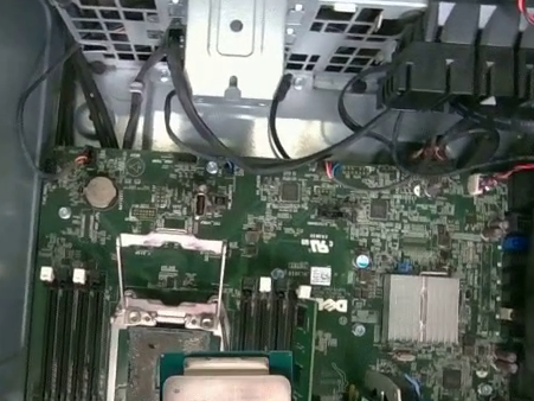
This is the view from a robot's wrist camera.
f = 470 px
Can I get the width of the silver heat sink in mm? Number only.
47

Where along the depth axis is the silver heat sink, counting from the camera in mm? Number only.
291

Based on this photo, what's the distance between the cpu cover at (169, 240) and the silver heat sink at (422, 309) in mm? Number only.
164

